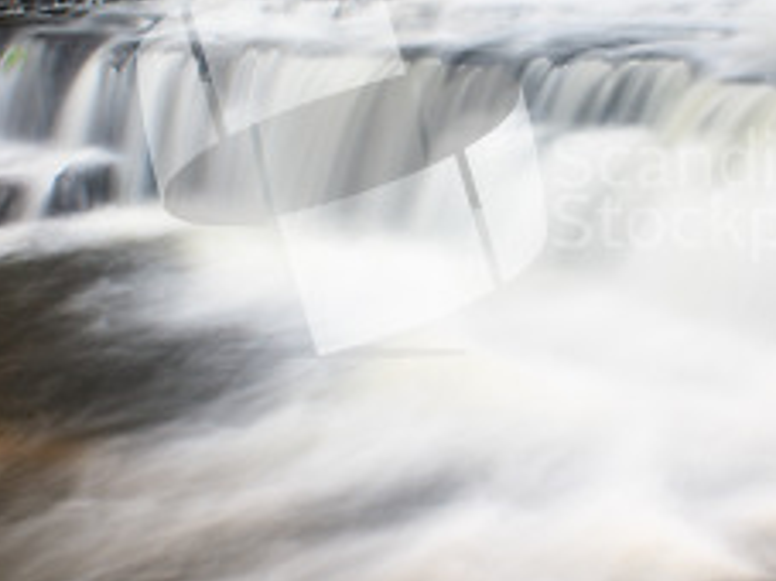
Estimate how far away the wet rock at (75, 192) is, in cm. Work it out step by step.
Edges: (48, 193), (117, 182)
Physical size ≈ 32.4 cm
Size in pixels = √((117 - 48)² + (193 - 182)²) = 70 px
Focal length ≈ 1080 px
Depth = focal length × physical size / size in pixels = 1080 × 32.4 / 70 = 499.9 cm
